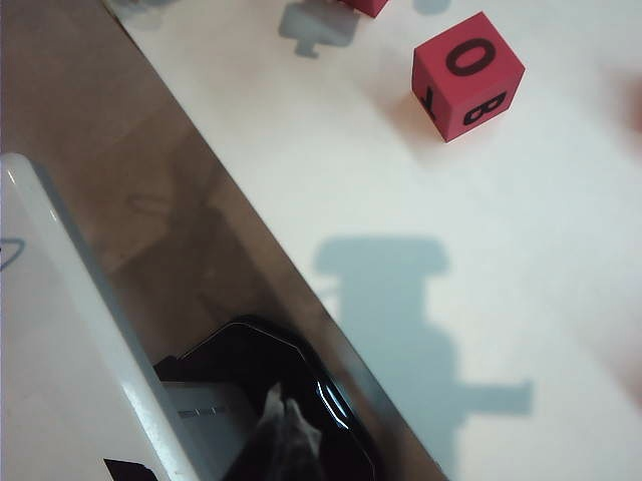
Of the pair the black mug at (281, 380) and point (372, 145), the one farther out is the black mug at (281, 380).
